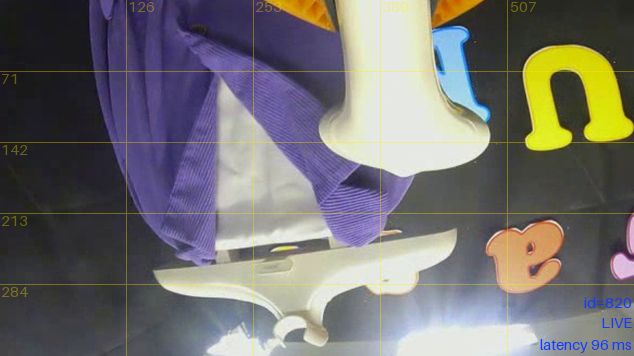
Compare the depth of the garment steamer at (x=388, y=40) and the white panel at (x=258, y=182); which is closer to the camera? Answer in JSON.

{"answer": "garment steamer"}

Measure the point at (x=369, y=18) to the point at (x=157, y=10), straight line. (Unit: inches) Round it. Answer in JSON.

{"answer_in": 13}

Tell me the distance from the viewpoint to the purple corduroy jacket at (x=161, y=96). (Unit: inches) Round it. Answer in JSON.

{"answer_in": 14}

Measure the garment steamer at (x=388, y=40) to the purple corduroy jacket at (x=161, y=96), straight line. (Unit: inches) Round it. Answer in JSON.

{"answer_in": 12}

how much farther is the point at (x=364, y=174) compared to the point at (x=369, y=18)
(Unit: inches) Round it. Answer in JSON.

{"answer_in": 9}

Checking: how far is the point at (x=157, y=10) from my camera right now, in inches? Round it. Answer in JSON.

{"answer_in": 13}

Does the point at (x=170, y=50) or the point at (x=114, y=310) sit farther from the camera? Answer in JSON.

{"answer": "point at (x=114, y=310)"}

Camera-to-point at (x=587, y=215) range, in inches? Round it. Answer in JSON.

{"answer_in": 30}

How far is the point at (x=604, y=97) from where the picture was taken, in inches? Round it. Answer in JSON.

{"answer_in": 26}

